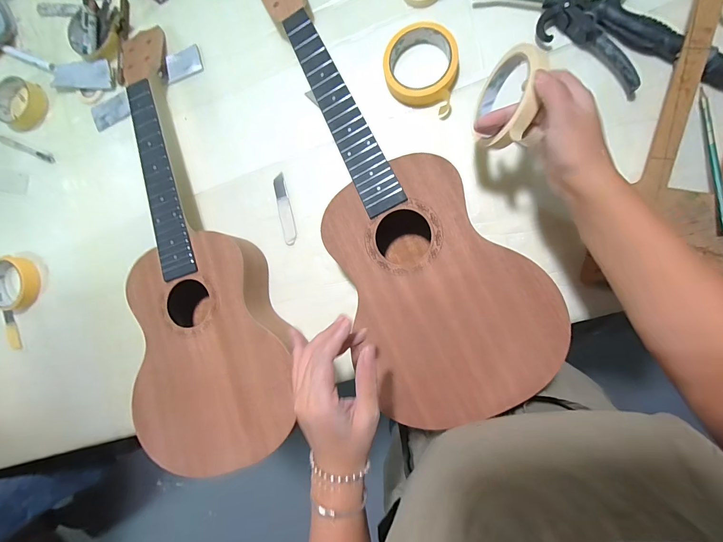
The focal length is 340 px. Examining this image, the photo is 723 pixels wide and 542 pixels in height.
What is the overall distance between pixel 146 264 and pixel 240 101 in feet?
0.898

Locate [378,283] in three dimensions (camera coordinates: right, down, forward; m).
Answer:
(0.020, 0.014, 0.388)

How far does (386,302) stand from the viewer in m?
0.385

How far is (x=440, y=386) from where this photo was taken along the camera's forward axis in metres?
0.367

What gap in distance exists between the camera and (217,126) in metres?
0.507

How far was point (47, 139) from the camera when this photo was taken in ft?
1.821

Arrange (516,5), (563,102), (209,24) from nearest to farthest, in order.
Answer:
(563,102) → (516,5) → (209,24)

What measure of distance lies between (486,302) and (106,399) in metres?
0.755

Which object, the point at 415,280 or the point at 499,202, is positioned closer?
the point at 415,280

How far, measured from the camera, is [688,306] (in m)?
0.260

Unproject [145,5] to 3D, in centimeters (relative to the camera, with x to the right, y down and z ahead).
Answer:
(-34.4, -42.3, 53.8)

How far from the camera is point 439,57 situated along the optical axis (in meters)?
0.448

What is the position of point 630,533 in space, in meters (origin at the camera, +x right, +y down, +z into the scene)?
(0.117, 0.114, 0.146)

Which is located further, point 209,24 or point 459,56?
point 209,24

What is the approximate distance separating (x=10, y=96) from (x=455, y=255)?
2.508ft

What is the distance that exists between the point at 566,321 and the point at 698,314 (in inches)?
3.95

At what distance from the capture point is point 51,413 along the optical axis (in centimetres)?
66.7

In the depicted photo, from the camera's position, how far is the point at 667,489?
6.21 inches

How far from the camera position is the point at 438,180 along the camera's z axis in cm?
38.0

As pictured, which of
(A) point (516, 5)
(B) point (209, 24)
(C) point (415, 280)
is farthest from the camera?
(B) point (209, 24)

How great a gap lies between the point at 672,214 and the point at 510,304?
22.6cm

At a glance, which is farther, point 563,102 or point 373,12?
point 373,12

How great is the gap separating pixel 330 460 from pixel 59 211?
603 mm
